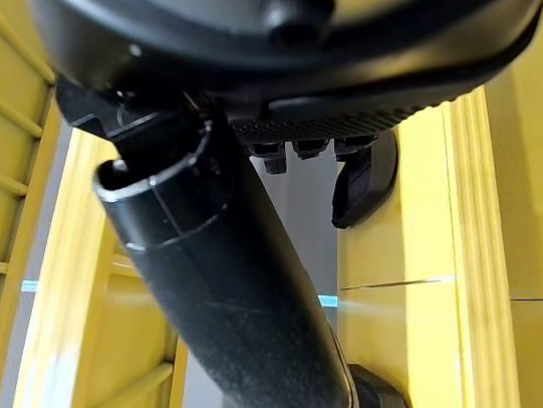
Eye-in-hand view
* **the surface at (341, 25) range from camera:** 0.046 meters
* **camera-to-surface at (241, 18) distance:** 0.044 meters
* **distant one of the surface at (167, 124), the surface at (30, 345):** the surface at (30, 345)
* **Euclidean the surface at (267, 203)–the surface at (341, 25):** 0.034 meters
